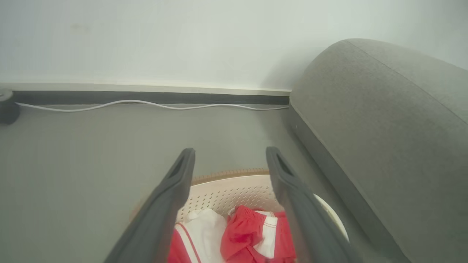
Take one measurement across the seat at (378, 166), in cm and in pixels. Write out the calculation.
Physical size ~ 49.7 cm
Edge pixels: (378, 41), (378, 248)
Size in the image = 248 - 41 = 207 px
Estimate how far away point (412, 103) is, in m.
0.32
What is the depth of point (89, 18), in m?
0.36
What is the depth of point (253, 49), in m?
0.55
